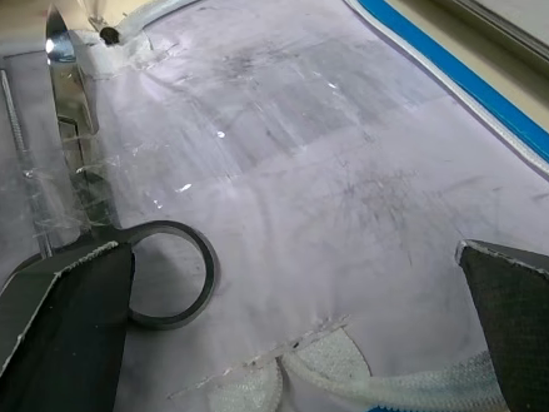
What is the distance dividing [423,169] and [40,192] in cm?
9.5

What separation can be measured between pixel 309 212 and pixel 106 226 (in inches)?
1.85

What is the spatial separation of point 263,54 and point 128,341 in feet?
0.334

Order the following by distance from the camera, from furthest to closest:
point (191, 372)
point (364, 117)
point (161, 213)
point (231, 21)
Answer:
point (231, 21) > point (364, 117) > point (161, 213) > point (191, 372)

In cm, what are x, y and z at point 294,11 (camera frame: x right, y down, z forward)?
(0.7, -6.7, 17.4)

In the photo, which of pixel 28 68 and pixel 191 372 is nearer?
pixel 191 372

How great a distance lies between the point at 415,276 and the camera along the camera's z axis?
4.10 inches

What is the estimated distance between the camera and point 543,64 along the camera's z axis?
0.513 feet

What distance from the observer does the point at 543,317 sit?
0.241 feet

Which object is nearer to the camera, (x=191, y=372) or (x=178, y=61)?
(x=191, y=372)

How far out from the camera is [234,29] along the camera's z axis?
168mm

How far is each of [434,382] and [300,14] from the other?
0.131m

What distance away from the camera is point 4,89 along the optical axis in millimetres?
148

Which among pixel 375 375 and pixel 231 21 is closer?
pixel 375 375

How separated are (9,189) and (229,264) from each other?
0.200 ft

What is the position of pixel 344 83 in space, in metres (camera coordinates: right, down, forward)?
(0.021, -0.036, 0.148)

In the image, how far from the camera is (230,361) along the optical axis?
0.296 ft

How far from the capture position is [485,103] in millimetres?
140

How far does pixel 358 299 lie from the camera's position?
100 mm

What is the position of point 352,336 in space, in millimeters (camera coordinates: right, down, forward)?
(15, 25, 95)

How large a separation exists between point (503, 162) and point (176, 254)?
84 millimetres

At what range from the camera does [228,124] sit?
0.136m

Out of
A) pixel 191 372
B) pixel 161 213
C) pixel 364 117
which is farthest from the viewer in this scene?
pixel 364 117
